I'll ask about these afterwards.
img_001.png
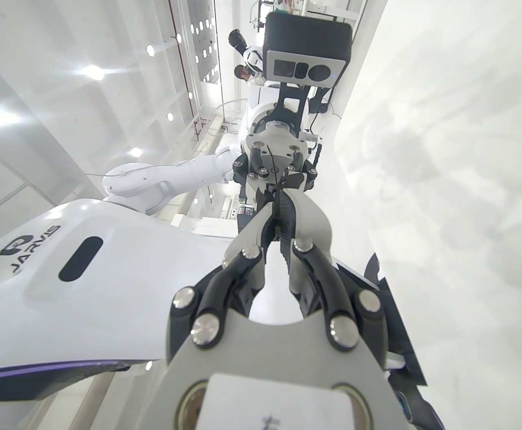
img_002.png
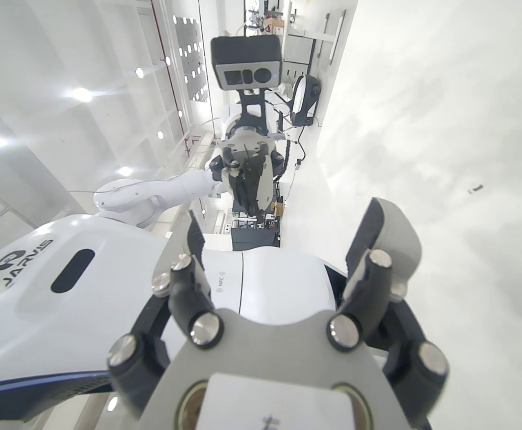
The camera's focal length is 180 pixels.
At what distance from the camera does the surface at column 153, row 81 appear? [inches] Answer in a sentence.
The image puts the surface at column 153, row 81 at a depth of 199.3 inches.
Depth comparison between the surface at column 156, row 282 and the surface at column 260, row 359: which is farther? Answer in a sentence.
Comparing the surface at column 156, row 282 with the surface at column 260, row 359, the object at greater depth is the surface at column 156, row 282.
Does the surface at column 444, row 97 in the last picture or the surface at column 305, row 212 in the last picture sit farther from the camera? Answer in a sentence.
Given the surface at column 444, row 97 in the last picture and the surface at column 305, row 212 in the last picture, the farther one from the lens is the surface at column 305, row 212 in the last picture.
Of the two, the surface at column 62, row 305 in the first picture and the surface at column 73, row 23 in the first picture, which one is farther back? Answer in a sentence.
Between the surface at column 62, row 305 in the first picture and the surface at column 73, row 23 in the first picture, the greater distance from the camera belongs to the surface at column 73, row 23 in the first picture.
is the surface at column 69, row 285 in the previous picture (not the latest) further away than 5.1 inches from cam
yes
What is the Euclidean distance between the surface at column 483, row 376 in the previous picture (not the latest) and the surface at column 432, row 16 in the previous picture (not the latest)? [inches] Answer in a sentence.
Between the surface at column 483, row 376 in the previous picture (not the latest) and the surface at column 432, row 16 in the previous picture (not the latest), the distance is 17.2 inches.
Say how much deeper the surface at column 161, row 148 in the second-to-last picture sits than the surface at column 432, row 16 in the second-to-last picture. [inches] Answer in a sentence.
Compared with the surface at column 432, row 16 in the second-to-last picture, the surface at column 161, row 148 in the second-to-last picture is farther from the lens by 196.3 inches.
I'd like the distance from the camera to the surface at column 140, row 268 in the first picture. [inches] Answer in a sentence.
The surface at column 140, row 268 in the first picture sits 12.4 inches from the camera.
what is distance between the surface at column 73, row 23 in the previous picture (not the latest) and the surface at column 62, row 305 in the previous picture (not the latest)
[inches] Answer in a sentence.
The Euclidean distance from the surface at column 73, row 23 in the previous picture (not the latest) to the surface at column 62, row 305 in the previous picture (not the latest) measures 214.3 inches.
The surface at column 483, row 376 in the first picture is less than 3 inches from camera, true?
no
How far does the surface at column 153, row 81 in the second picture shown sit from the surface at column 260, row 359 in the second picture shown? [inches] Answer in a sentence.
The distance separating the surface at column 260, row 359 in the second picture shown and the surface at column 153, row 81 in the second picture shown is roughly 274.0 inches.
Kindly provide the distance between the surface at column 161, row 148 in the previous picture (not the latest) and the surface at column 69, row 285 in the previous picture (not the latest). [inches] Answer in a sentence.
A straight line from the surface at column 161, row 148 in the previous picture (not the latest) to the surface at column 69, row 285 in the previous picture (not the latest) would be 239.2 inches long.
